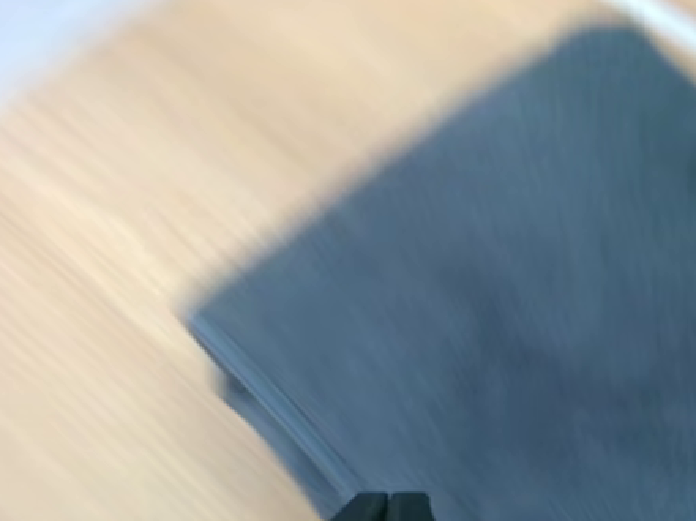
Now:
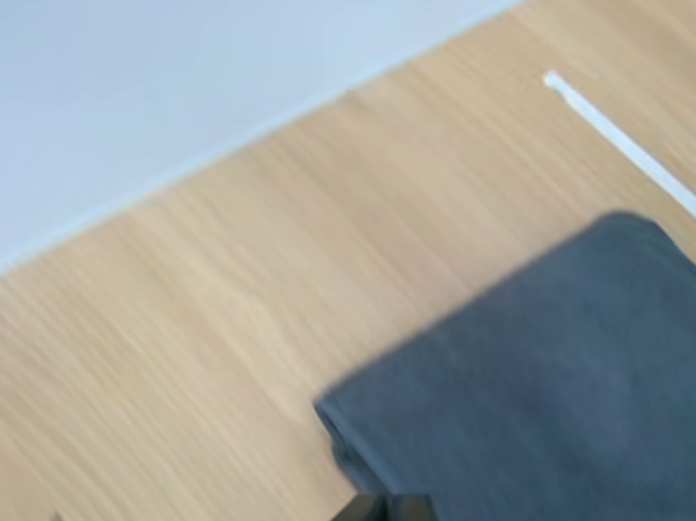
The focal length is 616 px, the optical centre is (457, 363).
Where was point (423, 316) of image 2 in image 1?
[319, 202]
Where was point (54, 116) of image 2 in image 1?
out of view
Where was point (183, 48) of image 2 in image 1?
out of view
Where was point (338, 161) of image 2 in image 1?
[199, 36]
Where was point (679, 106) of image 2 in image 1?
out of view
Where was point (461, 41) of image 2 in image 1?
out of view
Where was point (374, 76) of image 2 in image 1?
out of view
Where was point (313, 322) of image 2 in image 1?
[182, 231]
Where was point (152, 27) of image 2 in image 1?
out of view
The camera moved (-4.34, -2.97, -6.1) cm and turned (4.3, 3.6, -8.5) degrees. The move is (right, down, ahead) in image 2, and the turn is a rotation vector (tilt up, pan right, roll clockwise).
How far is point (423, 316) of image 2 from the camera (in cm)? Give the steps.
Same point in image 1: (319, 202)
Lens distortion: small
Without the rotation = (319, 202) rotated by (-4.3, -3.6, 8.5) degrees = (303, 227)
Parallax in x = 303 - 423 = -120 px
Pixels from centre = 303 - 457 = -154 px
Depth = (focal length · move right - pixels from centre · move ahead) / parallax = (616 · (-4.34) - (-154) · (-6.1)) / (-120) = (-2673.44 - 939.4) / (-120) = -3612.84 / (-120) = 30.1 cm
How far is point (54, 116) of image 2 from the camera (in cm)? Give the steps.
Same point in image 1: out of view, so can't triangulate
Depth ≈ 30.4 cm
